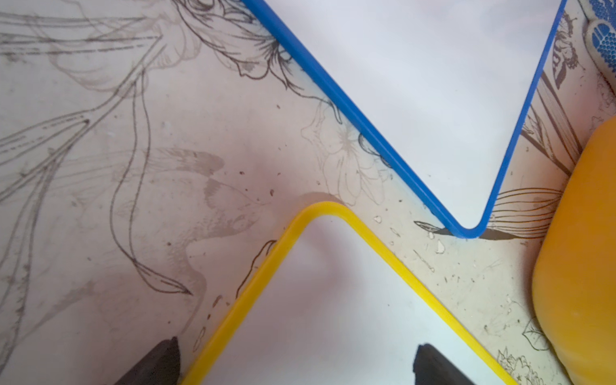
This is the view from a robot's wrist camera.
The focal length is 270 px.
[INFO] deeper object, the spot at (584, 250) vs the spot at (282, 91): spot at (584, 250)
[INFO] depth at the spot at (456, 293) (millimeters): 156
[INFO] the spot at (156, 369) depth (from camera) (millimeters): 77
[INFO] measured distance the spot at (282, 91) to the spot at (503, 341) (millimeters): 191
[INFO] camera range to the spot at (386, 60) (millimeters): 150
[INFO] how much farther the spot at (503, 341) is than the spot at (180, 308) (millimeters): 75
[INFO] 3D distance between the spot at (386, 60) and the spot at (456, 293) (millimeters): 128
